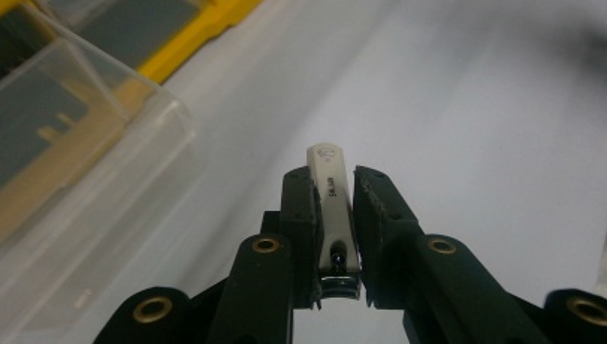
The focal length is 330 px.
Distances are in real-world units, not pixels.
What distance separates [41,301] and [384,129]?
0.781 ft

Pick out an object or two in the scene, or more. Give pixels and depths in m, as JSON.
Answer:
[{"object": "cream nail clipper", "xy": [334, 211], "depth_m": 0.092}]

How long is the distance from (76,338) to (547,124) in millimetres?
383

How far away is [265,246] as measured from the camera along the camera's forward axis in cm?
7.2

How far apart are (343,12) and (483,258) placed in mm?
251

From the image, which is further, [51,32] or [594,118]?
[594,118]

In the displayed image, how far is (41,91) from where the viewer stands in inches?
6.18

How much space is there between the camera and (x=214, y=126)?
25.7cm

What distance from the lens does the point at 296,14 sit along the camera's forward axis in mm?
313

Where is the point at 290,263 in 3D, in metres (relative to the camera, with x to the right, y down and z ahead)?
(-0.003, 0.018, 0.065)

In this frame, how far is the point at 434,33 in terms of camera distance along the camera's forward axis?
0.312 metres

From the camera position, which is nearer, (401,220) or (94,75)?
(401,220)

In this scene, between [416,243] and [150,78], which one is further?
[150,78]

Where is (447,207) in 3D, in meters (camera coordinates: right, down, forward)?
(0.108, 0.026, 0.241)

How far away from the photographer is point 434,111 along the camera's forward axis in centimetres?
27.5

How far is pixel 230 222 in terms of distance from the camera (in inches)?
8.95

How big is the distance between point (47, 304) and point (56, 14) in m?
0.143

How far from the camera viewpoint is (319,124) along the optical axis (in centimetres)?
26.4
